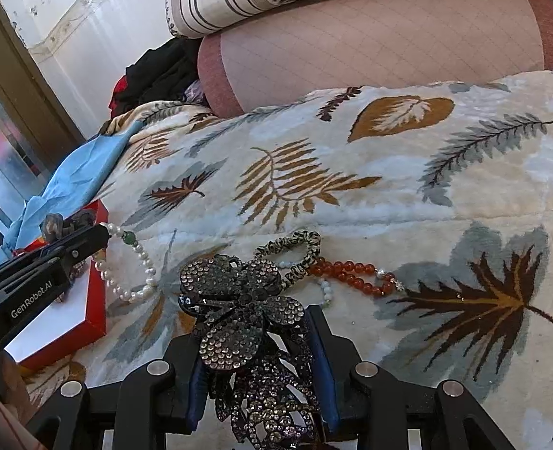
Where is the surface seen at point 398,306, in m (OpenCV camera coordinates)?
(0.083, 0.054, 0.181)

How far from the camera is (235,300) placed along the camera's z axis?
0.106 metres

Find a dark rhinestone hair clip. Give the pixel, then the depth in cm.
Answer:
(245,327), 9.5 cm

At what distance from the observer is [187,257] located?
0.938ft

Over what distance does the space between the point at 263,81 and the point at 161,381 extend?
567mm

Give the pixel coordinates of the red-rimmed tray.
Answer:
[72,317]

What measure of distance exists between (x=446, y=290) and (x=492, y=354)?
5.7 centimetres

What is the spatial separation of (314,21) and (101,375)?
23.36 inches

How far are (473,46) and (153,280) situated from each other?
587 mm

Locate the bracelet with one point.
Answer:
(130, 262)

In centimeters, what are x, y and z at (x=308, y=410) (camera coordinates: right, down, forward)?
(1.1, 6.1, 8.3)

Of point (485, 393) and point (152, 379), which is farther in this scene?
point (485, 393)

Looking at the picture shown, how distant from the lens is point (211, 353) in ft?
0.283

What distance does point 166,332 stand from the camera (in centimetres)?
23.0

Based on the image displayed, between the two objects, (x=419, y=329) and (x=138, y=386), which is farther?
(x=419, y=329)

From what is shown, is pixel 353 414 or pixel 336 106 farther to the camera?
pixel 336 106

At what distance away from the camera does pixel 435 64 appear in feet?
1.298

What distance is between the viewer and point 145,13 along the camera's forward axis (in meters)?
0.720

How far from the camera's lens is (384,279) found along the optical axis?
200 millimetres

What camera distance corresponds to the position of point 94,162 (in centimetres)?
63.2
